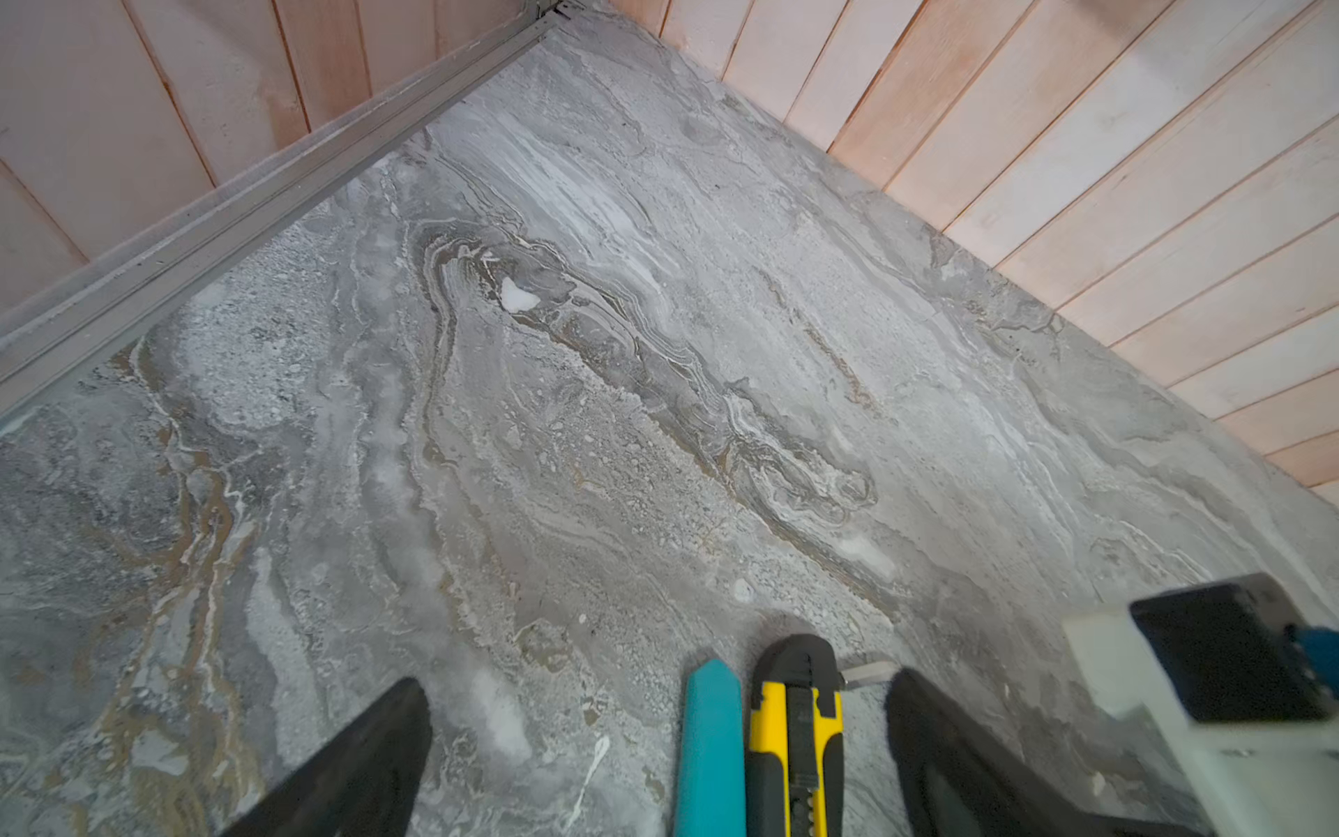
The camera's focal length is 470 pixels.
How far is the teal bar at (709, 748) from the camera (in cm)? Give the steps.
True span ≈ 2.5 cm
Edges: (681, 748), (743, 748)
Span in pixels = 743 - 681 = 62 px
Distance = focal length · true span / span in pixels = 470 · 2.5 / 62 = 19.0 cm
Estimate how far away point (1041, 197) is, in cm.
42.0
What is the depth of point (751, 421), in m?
0.27
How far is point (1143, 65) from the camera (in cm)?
34.5
